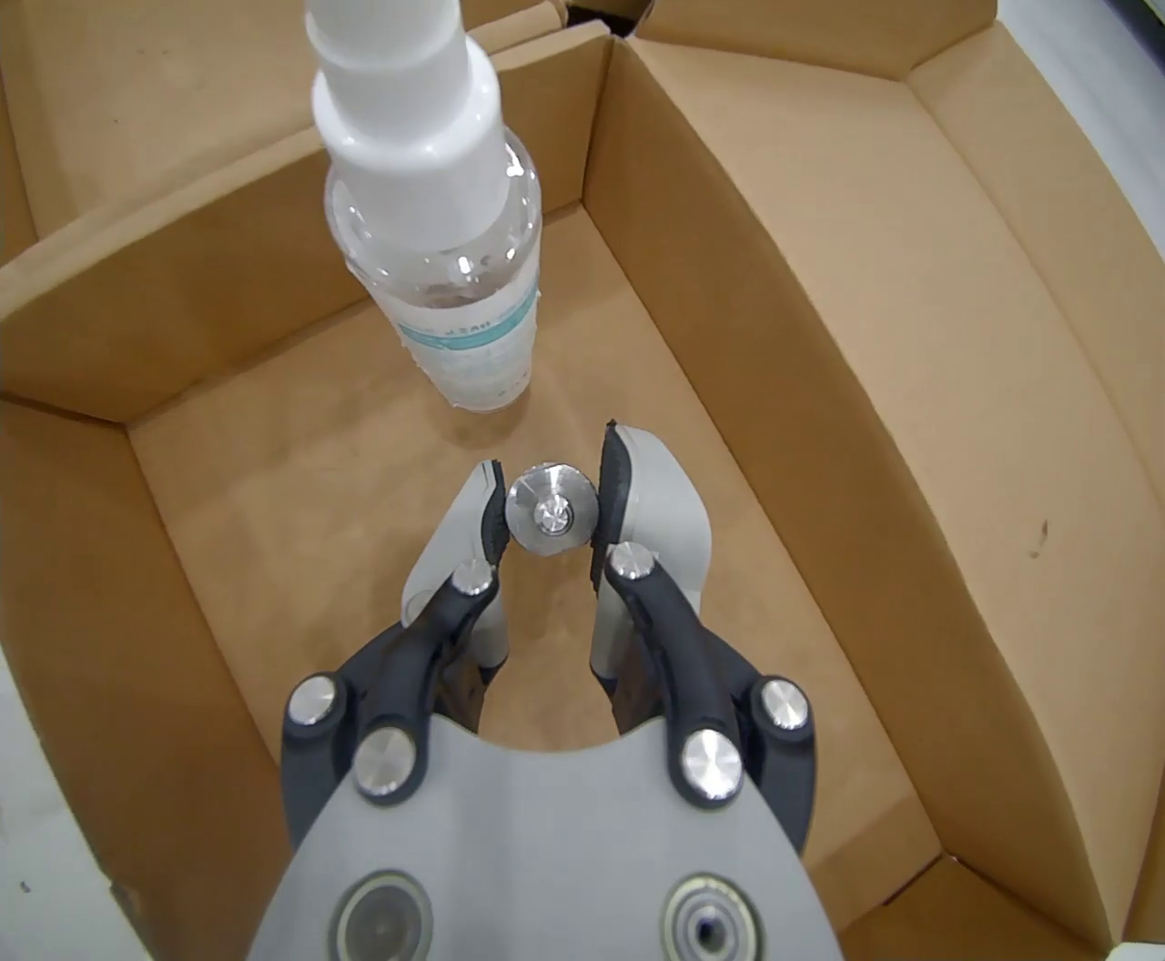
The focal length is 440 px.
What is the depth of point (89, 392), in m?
0.14
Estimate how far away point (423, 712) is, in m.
0.06
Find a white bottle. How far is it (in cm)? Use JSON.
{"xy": [430, 195], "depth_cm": 6.5}
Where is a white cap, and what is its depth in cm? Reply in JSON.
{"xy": [406, 98], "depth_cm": 5.2}
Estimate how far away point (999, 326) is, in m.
0.16
